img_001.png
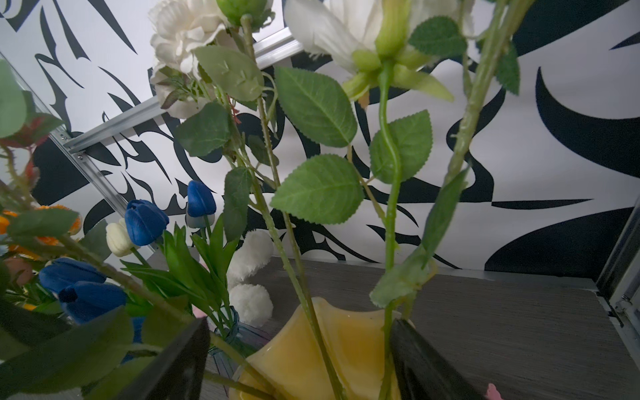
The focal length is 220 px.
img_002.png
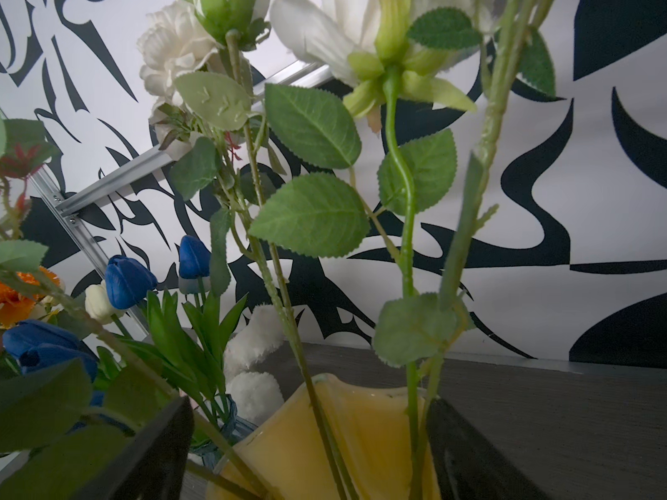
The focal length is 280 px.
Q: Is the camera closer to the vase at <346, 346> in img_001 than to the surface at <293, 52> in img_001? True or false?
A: True
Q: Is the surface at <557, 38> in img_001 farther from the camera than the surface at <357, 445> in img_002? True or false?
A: True
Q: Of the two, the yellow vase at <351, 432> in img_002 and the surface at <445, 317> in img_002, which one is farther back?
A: yellow vase at <351, 432> in img_002
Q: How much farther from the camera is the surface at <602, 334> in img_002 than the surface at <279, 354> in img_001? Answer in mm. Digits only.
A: 191
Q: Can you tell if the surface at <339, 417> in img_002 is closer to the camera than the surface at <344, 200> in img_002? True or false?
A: False
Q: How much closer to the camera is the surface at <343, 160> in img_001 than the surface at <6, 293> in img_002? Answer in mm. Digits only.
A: 170
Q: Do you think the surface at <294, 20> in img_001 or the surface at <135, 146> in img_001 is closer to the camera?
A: surface at <294, 20> in img_001
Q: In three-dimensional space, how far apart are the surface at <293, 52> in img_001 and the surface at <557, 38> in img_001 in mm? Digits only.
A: 286
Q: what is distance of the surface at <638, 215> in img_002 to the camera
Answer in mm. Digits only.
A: 291
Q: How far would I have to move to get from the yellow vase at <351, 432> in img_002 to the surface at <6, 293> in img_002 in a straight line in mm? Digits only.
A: 379
